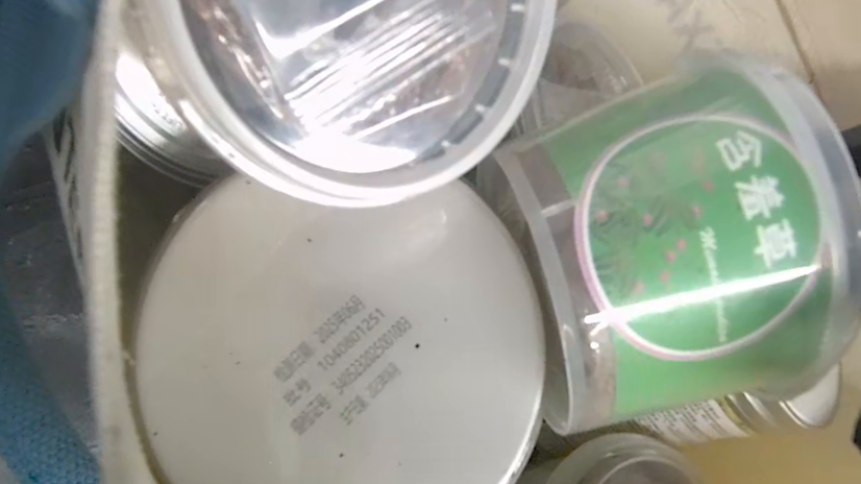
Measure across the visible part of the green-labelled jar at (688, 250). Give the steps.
True size ≈ 7.1 cm
Opposite edges: (642, 89), (730, 396)
Apparent size = sqrt((730 - 642)^2 + (396 - 89)^2) = 319 px
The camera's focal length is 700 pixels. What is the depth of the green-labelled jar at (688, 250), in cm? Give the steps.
Distance = focal length * true size / apparent size = 700 * 7.1 / 319 = 15.6 cm
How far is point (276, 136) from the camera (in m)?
0.12
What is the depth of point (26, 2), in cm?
7.5
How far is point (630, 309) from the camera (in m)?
0.15
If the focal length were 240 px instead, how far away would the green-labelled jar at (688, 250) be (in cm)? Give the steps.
Distance = focal length * true size / apparent size = 240 * 7.1 / 319 = 5.3 cm
